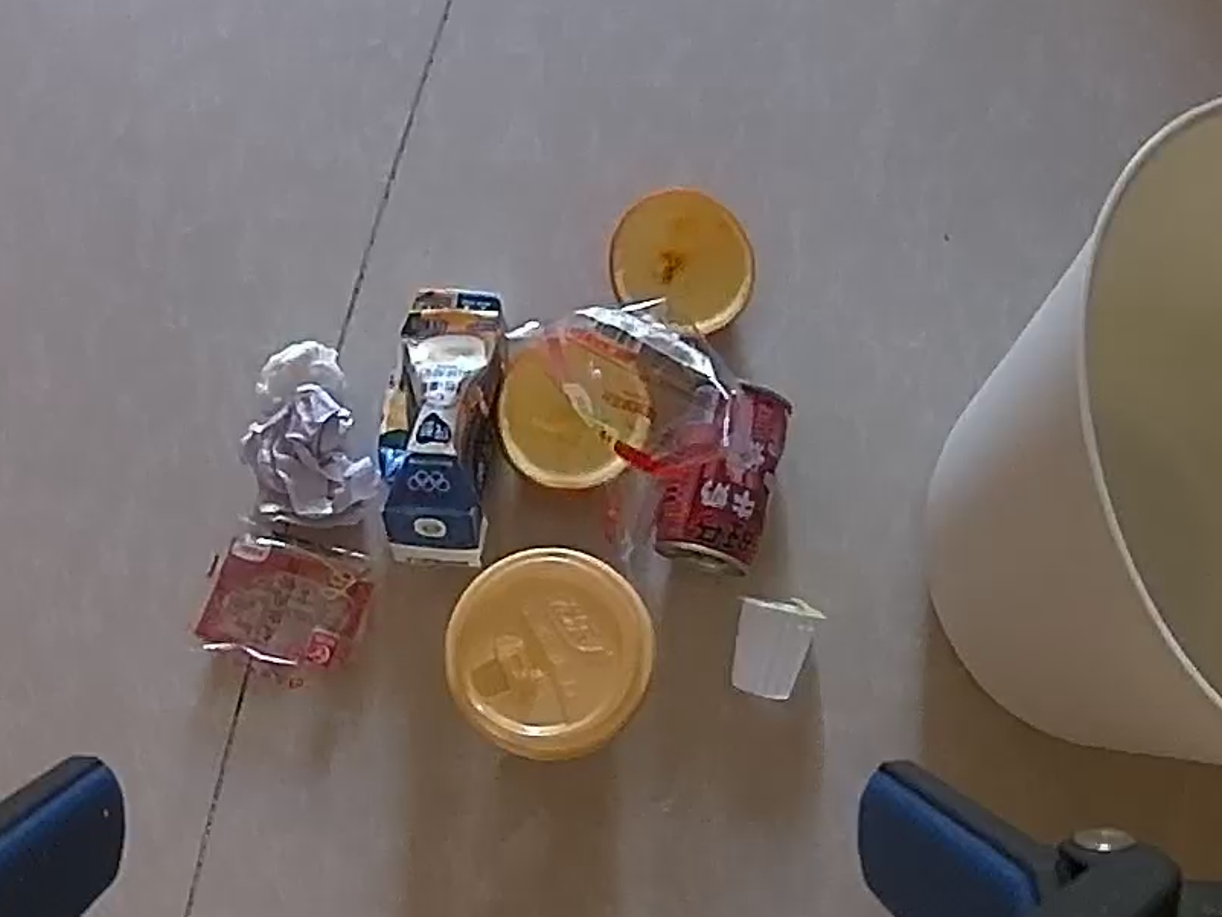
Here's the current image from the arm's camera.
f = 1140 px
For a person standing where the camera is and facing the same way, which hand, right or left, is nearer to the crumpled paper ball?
left

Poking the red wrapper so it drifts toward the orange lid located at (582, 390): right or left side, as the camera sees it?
left

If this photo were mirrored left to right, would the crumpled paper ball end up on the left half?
no

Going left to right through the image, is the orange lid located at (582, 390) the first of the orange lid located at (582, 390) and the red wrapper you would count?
no

